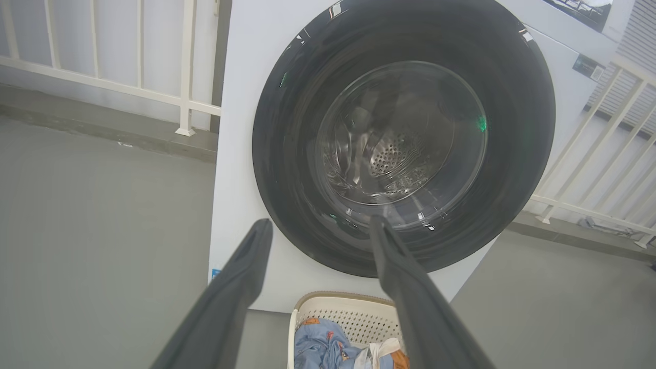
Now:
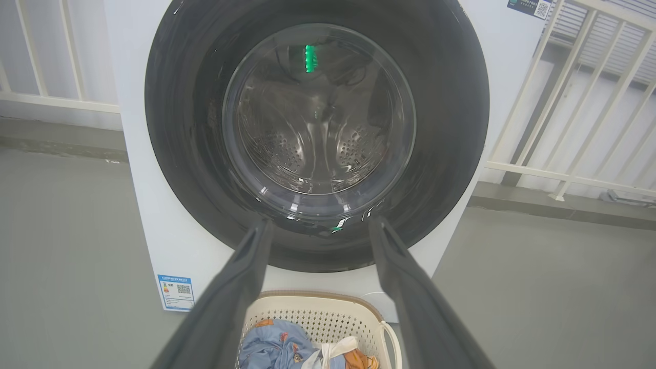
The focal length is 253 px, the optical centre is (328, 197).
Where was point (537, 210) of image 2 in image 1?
[526, 230]
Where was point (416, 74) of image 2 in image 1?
[497, 115]
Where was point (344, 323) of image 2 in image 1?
[381, 325]
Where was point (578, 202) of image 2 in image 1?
[561, 226]
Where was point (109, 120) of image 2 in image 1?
[118, 100]
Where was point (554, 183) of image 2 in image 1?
[542, 207]
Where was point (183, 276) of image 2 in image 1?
hidden
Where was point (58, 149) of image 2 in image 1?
[66, 125]
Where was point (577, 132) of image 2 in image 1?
[568, 162]
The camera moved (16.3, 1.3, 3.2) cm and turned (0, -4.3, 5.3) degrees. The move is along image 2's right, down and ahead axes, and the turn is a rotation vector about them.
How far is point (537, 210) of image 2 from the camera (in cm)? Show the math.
Match in image 1: (526, 230)
Lens distortion: small
Corrected for the turn = (526, 230) rotated by (0, 4.3, -5.3) degrees = (561, 212)
Parallax in x = 561 − 537 = 24 px
Pixels from centre = 561 − 328 = 233 px
Depth = (focal length × move right − pixels from centre × move ahead) / parallax = (253 × 16.3 − 233 × 3.2) / 24 = (4123.9 − 745.6) / 24 = 3378.3 / 24 = 140.8 cm
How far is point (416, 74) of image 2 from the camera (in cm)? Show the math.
Match in image 1: (497, 115)
Lens distortion: small
Corrected for the turn = (497, 115) rotated by (0, 4.3, -5.3) degrees = (517, 94)
Parallax in x = 517 − 416 = 101 px
Pixels from centre = 517 − 328 = 189 px
Depth = (focal length × move right − pixels from centre × move ahead) / parallax = (253 × 16.3 − 189 × 3.2) / 101 = (4123.9 − 604.8) / 101 = 3519.1 / 101 = 34.8 cm
